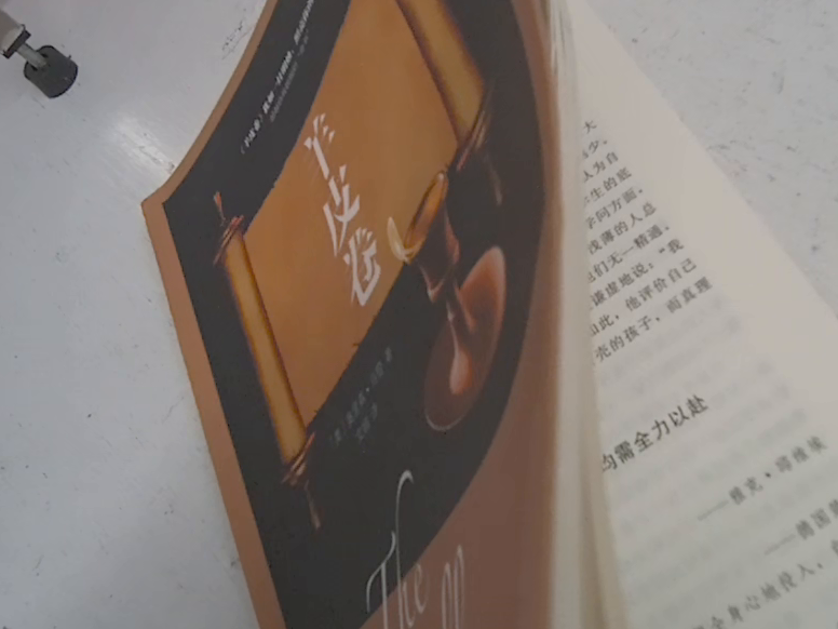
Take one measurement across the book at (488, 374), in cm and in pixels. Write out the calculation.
True size ≈ 16.0 cm
Endpoints: (242, 563), (732, 189)
Size in the image = √((732 - 242)² + (563 - 189)²) = 616 px
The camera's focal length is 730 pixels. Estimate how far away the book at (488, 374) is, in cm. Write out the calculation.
Distance = focal length × true size / size in the image = 730 × 16.0 / 616 = 19.0 cm
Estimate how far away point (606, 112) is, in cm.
19.7
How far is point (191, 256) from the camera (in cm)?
24.0
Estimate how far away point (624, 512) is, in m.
0.160
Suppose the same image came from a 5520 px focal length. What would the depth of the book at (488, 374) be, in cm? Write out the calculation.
Distance = focal length × true size / size in the image = 5520 × 16.0 / 616 = 143.4 cm
